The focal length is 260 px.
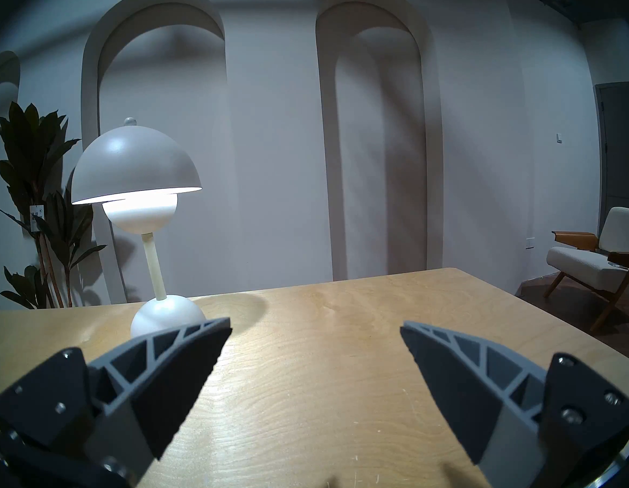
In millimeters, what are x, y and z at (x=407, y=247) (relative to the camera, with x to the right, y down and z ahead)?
(703, 27, 1960)

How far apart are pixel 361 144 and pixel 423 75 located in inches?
28.94

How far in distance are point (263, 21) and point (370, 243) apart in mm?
1535

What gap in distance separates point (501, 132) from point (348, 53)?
1278 millimetres

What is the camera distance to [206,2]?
1241 millimetres

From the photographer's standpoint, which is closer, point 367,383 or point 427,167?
point 367,383

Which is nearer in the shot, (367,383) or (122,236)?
(367,383)

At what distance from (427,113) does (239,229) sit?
61.19 inches

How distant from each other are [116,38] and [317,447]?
7.128ft

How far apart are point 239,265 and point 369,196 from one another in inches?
39.29

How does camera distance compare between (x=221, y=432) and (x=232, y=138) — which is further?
(x=232, y=138)

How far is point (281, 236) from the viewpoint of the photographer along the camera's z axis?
156.5 centimetres

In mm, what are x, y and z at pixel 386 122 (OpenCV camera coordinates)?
(501, -850, 1781)

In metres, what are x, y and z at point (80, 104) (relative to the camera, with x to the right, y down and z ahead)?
(-1.250, -0.745, 1.134)

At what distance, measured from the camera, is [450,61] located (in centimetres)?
161.9

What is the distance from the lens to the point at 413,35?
1733mm

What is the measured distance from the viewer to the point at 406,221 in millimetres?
1929

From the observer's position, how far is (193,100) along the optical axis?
146.2 centimetres

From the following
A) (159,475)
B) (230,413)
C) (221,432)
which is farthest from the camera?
(230,413)

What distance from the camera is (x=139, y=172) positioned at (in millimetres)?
280

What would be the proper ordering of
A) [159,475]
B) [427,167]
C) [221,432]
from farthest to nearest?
[427,167] → [221,432] → [159,475]

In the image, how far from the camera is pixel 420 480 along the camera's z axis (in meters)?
0.156

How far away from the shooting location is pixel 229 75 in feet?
4.387
